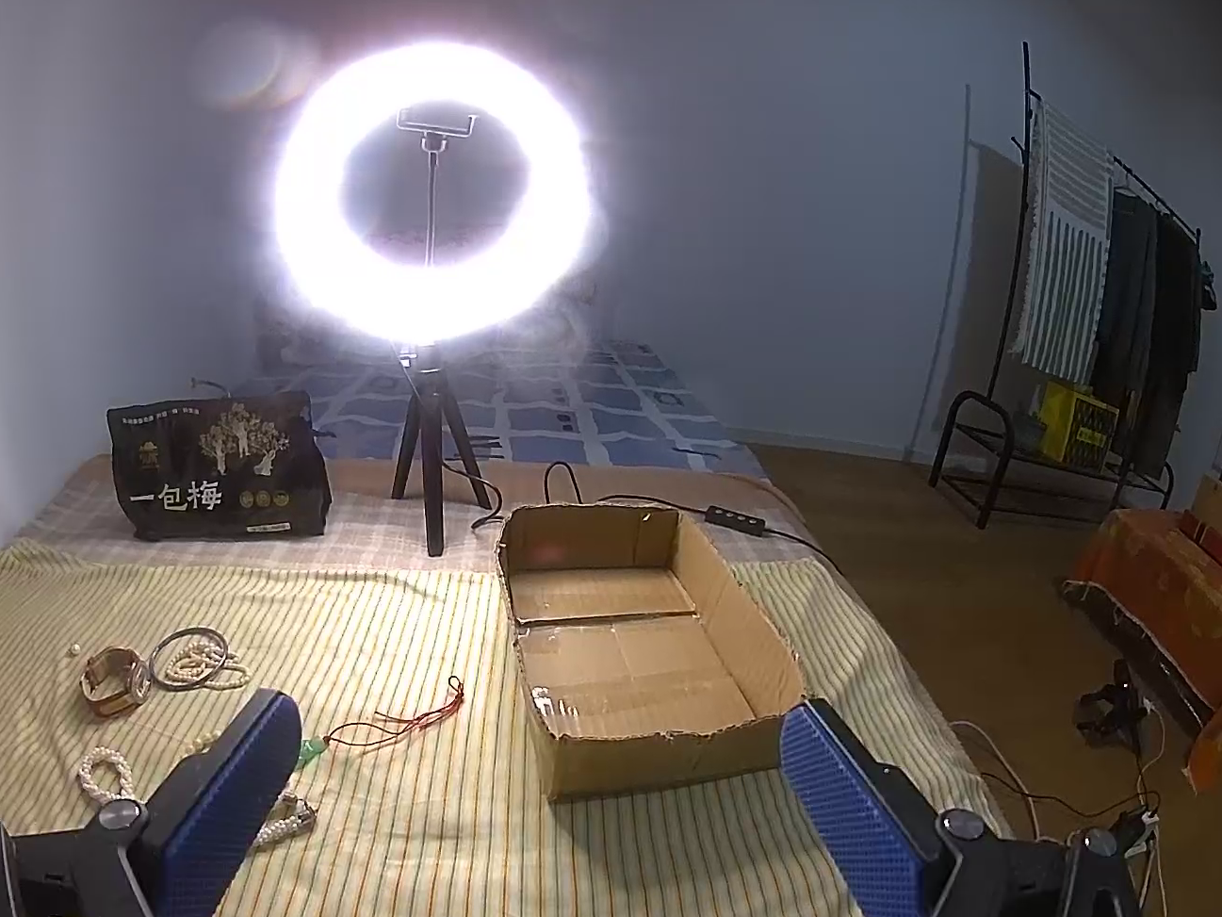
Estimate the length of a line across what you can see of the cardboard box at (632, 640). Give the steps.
Physical size: about 18.5 cm
Edges: (518, 661), (766, 616)
Size in pixels = sqrt((766 - 518)^2 + (661 - 616)^2) = 252 px
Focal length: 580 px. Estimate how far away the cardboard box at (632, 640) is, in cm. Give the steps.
Distance = focal length * physical size / size in pixels = 580 * 18.5 / 252 = 42.6 cm
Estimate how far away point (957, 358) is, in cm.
175.0
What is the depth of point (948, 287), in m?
1.628
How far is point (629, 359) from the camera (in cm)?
149.9
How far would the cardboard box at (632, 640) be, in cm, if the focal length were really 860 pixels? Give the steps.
Distance = focal length * physical size / size in pixels = 860 * 18.5 / 252 = 63.1 cm
